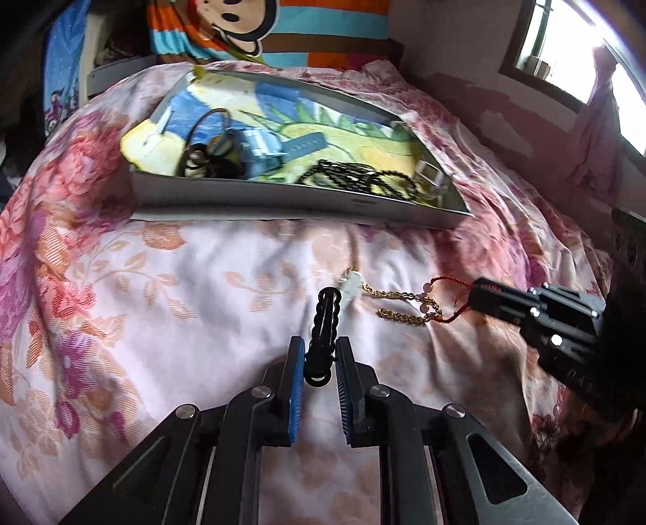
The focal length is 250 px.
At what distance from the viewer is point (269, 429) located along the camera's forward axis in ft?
0.205

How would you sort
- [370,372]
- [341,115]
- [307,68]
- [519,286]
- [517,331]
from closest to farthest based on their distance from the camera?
1. [370,372]
2. [517,331]
3. [519,286]
4. [341,115]
5. [307,68]

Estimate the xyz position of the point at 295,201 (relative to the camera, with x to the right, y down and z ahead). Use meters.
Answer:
(-0.018, -0.060, 0.180)

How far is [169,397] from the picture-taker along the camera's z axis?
91mm

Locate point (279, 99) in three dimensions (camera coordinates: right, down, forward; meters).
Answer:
(-0.056, -0.258, 0.280)

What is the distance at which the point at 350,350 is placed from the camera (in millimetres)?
107

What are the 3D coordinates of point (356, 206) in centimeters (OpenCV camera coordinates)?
(3.2, -6.3, 20.2)

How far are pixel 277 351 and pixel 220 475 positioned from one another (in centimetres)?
8.6

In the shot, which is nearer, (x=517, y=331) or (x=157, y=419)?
(x=157, y=419)

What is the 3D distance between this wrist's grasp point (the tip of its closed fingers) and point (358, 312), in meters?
0.044

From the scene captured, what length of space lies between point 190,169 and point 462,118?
146.8 centimetres

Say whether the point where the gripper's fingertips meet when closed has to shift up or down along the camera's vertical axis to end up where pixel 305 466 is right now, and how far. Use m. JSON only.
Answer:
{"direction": "down", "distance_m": 0.051}

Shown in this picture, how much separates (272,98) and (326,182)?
18.7 centimetres

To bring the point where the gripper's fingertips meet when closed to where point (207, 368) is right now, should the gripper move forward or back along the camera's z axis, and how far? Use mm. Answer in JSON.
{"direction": "back", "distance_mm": 23}

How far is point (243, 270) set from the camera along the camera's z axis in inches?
5.76

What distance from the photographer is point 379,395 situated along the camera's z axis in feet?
0.244

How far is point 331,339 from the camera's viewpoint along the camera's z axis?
12.4cm

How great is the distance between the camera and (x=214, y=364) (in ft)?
0.361

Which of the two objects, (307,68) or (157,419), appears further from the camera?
(307,68)

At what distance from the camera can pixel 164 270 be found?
0.124 metres

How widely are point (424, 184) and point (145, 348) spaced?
12.08 inches

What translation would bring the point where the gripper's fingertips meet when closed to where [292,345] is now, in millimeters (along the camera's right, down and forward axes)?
(-12, -6, -21)

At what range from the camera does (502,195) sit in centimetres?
40.3

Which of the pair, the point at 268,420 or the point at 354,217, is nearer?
the point at 268,420

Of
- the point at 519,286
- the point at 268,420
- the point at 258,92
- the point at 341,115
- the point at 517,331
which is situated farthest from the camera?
the point at 341,115

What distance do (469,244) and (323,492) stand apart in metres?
0.270

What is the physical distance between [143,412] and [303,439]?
0.244 ft
